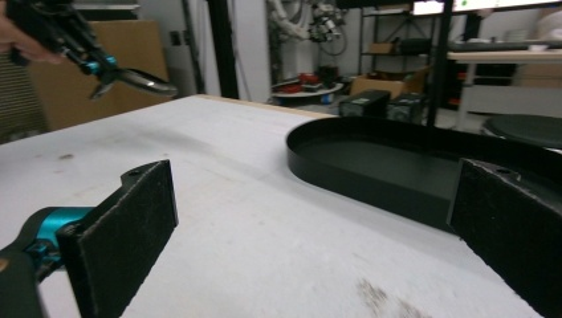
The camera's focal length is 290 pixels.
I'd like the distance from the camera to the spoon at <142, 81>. It's roughly 0.393 metres from the lens.
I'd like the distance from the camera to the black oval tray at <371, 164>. It's roughly 0.341 metres from the lens.
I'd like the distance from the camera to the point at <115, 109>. It's roughly 1.822 metres from the lens.
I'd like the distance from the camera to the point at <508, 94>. It's roughly 1.548 metres from the lens.
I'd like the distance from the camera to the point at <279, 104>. It's roughly 3.198 metres from the lens.
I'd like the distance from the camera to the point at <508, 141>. It's roughly 0.307 metres from the lens.
